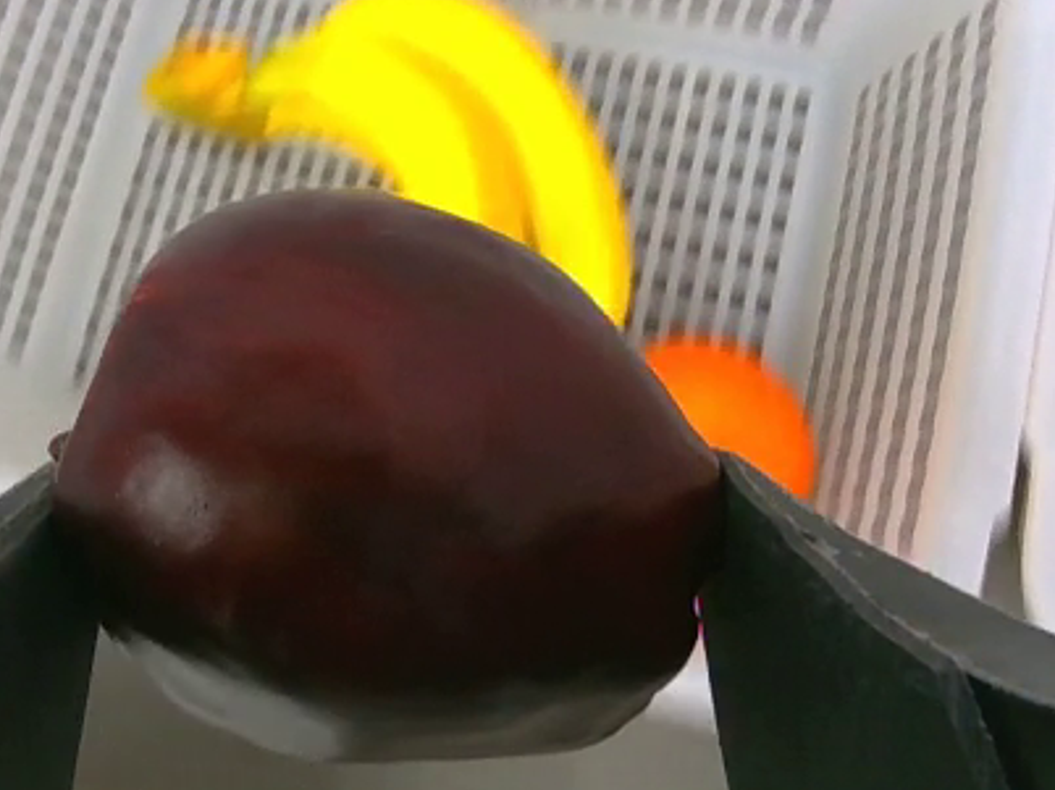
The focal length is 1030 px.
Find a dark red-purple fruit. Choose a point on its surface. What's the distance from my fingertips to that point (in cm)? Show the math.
Where the fingertips would meet: pixel (409, 474), depth ≈ 14.9 cm
Dark red-purple fruit: pixel (400, 468), depth ≈ 10.6 cm
Ahead = object depth − fingertip depth = 10.6 − 14.9 = -4.3 cm
Right of the fingertips ≈ 0.0 cm
Down from the fingertips ≈ -0.6 cm
Straight-line distance = √(ahead² + right² + down²) = √((-4.3)² + 0.0² + (-0.6)²) = 4.3 cm
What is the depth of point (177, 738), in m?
0.365
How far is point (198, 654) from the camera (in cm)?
10.8
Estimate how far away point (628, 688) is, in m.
0.122
